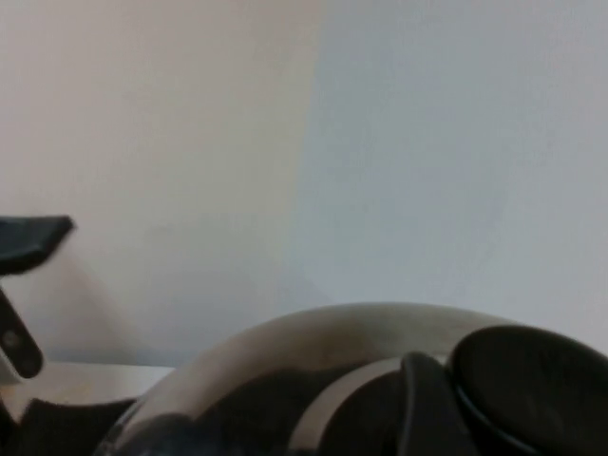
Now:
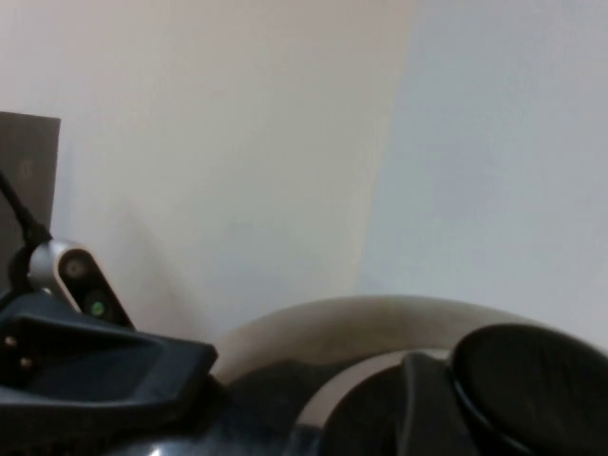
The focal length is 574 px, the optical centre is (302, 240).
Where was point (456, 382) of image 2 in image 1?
on the gripper
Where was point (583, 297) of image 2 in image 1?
[477, 283]
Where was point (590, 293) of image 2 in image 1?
[482, 278]
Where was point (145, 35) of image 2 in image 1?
[46, 32]
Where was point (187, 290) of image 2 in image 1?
[99, 294]
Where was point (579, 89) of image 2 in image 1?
[468, 88]
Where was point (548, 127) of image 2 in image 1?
[442, 124]
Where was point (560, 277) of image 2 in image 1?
[456, 266]
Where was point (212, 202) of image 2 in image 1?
[123, 203]
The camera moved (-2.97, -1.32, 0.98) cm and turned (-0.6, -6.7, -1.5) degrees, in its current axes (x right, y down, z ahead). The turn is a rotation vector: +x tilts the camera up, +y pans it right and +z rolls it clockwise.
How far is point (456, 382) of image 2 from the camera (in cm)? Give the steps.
Same point in image 1: it moves with the camera, so can't triangulate
Depth ≈ 9.8 cm
